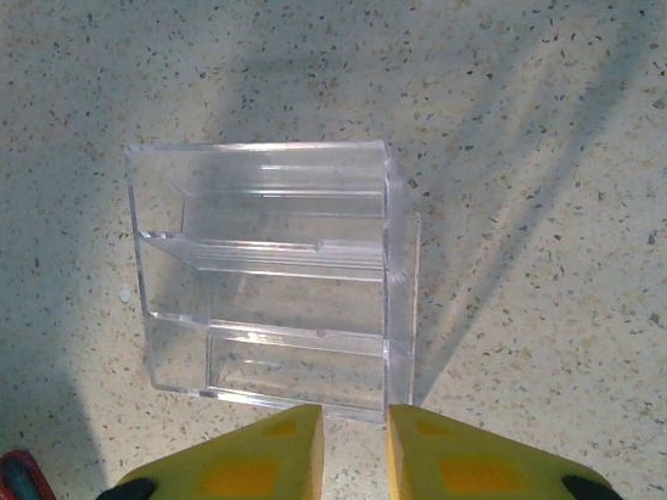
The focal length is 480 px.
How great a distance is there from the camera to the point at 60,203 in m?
0.27

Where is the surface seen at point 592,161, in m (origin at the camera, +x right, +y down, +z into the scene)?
(0.105, -0.036, 0.189)

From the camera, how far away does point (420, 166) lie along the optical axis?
21.0cm

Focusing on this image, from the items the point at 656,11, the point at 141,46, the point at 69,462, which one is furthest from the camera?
the point at 69,462

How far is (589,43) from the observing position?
188mm

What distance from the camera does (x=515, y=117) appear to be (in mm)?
197

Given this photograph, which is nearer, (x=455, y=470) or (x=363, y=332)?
(x=455, y=470)

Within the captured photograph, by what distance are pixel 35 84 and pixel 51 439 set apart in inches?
8.15

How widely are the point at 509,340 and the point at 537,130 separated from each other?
0.09 metres

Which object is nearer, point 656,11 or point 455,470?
point 455,470

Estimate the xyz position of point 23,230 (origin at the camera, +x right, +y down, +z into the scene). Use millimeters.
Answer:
(-182, -11, 283)

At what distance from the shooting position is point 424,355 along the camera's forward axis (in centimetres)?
21.3

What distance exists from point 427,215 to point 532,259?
48 mm

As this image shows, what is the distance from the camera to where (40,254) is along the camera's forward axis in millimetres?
280

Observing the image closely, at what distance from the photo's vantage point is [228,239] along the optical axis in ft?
0.79

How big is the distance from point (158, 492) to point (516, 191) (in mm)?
178

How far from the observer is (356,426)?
224 mm
